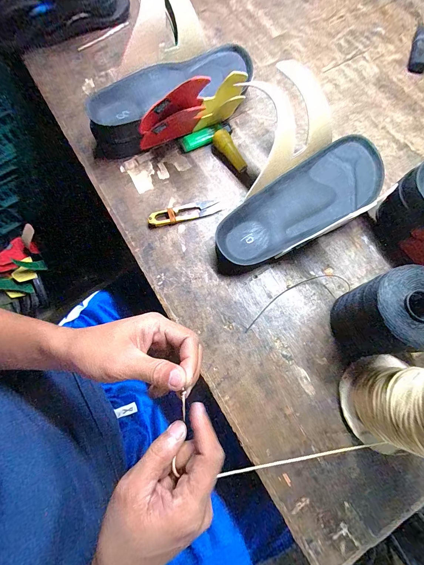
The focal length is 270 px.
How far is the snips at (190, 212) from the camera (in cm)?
37.4
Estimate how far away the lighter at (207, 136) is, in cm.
40.4
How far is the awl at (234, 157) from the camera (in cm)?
38.9
